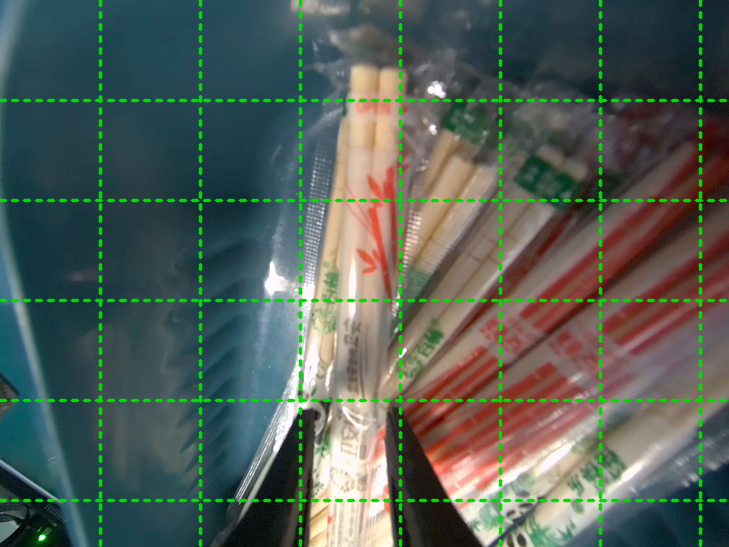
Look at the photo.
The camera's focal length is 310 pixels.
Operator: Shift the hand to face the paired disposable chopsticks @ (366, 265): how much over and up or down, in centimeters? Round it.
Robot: Right by 1 cm / up by 6 cm
